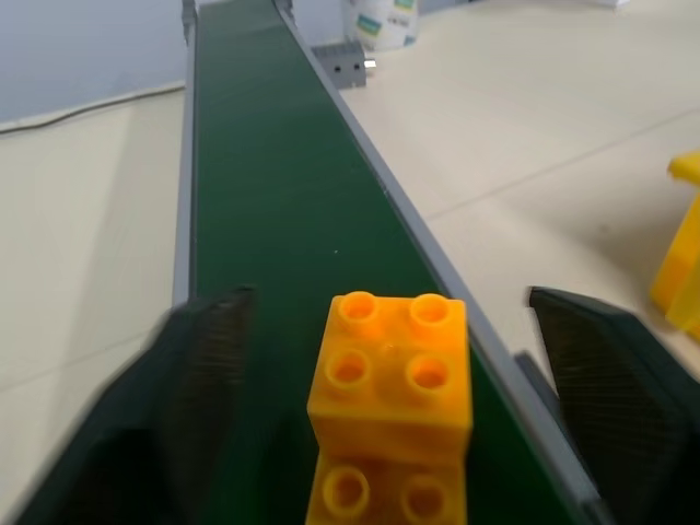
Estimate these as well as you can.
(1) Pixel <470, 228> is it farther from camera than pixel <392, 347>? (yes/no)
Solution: Yes
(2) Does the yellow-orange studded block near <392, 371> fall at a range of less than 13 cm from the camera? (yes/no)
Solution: Yes
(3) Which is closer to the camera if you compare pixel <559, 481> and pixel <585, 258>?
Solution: Pixel <559, 481>
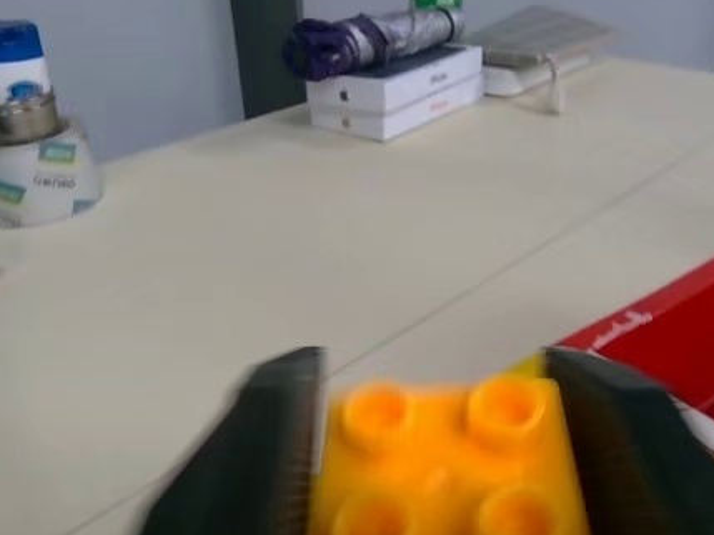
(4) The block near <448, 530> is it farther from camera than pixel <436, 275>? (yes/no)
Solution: No
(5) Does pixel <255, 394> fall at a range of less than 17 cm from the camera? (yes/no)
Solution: Yes
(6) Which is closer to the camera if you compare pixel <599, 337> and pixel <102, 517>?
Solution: Pixel <599, 337>
